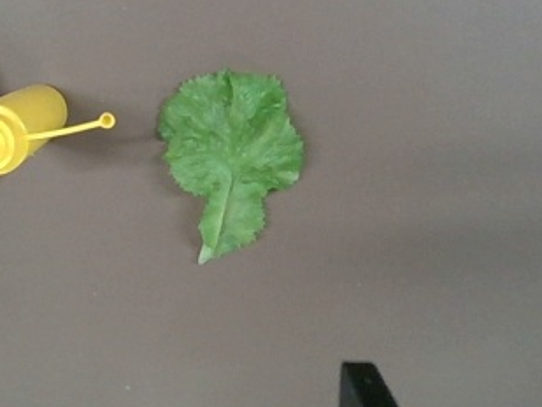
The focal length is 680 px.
Q: How far back from the lens is the spot at pixel (351, 113), in mm? No need to be exact.
A: 587
Q: Calculate the distance from the spot at pixel (320, 264) to the spot at pixel (278, 90). Measure in mm. No need to be exact.
A: 162
Q: Let me know the depth of the spot at pixel (486, 371). Measure in mm. No need to be exact.
A: 668
Q: How far from the camera would you say the spot at pixel (176, 214) is, in mm? No need to be exact.
A: 597
